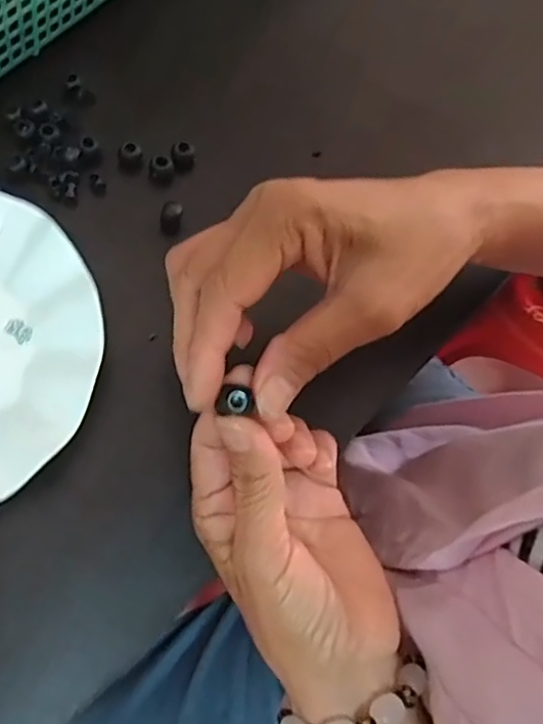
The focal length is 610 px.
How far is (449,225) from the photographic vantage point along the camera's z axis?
9.98 inches

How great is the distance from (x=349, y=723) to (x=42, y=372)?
0.707 ft

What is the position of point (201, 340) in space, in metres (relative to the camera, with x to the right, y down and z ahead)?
(-0.028, -0.009, 0.235)

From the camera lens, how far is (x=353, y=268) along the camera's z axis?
242mm

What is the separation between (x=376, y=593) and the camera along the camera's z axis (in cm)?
28.3

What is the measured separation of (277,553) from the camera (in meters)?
0.24

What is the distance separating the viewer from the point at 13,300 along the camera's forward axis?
1.102 feet

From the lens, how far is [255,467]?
0.24 m

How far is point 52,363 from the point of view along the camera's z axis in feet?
1.06

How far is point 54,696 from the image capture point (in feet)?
0.94

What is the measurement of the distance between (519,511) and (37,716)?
0.761 ft

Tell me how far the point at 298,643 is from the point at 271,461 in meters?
0.07

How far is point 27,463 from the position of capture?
0.978 feet

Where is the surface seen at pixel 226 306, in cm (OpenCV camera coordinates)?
(-1.9, -2.2, 23.2)

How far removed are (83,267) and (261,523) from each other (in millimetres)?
179

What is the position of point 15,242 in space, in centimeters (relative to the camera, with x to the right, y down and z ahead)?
(-15.1, -7.1, 33.7)
